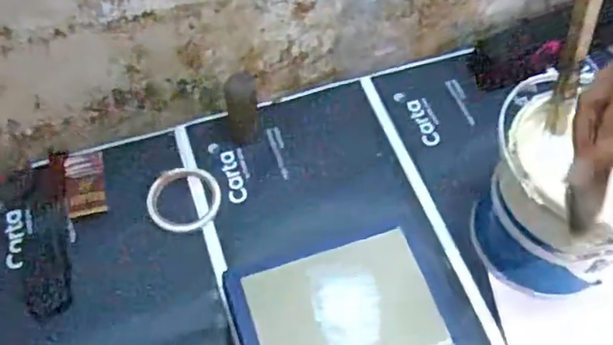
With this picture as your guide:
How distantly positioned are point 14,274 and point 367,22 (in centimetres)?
58.5

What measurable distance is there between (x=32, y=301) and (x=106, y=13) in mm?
370

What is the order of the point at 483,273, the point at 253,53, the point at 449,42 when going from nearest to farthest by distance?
the point at 483,273 < the point at 253,53 < the point at 449,42

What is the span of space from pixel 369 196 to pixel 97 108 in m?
0.404

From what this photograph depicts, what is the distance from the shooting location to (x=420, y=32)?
927 mm

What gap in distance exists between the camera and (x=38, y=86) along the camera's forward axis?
2.580 feet

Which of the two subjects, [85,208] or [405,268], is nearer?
[405,268]

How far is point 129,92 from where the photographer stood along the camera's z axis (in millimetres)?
834

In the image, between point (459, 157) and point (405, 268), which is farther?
point (459, 157)

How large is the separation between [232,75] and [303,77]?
0.377ft

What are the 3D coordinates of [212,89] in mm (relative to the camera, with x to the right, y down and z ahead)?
(-137, -121, 878)

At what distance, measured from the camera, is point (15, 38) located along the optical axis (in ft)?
2.327

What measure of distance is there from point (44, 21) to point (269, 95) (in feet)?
1.134

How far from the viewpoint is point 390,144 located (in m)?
0.878

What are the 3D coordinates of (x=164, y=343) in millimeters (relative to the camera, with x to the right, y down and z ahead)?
(-172, 207, 727)

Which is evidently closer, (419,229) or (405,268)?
(405,268)

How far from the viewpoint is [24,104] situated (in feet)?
2.621

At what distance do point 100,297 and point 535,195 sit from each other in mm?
530

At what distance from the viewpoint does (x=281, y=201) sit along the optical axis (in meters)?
0.831

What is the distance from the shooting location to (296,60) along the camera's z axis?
892 mm

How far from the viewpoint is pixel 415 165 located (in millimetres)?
860

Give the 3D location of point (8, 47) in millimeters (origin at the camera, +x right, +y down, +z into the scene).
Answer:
(-355, -149, 716)

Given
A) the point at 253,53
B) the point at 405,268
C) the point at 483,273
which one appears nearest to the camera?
the point at 405,268
